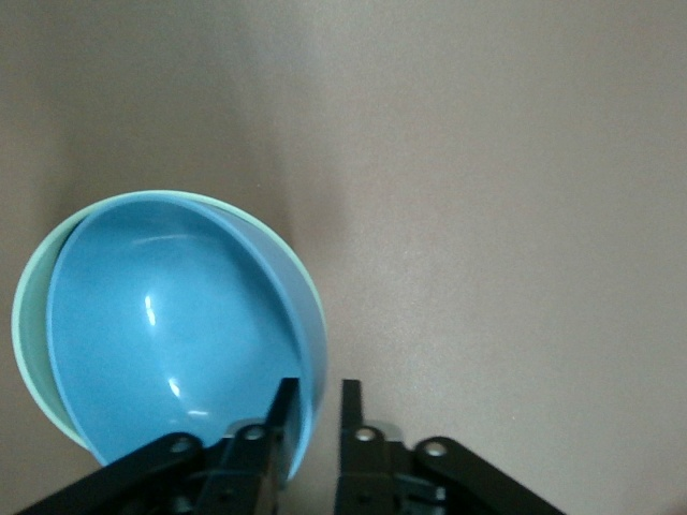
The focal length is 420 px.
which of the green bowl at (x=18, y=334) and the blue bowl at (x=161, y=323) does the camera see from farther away blue bowl
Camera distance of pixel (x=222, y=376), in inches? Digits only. 8.4
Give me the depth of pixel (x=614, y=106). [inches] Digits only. 8.9
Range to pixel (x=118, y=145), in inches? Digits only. 8.2
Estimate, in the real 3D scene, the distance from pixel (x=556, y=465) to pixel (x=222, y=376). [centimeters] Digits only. 22.9
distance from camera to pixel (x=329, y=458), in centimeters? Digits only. 26.0
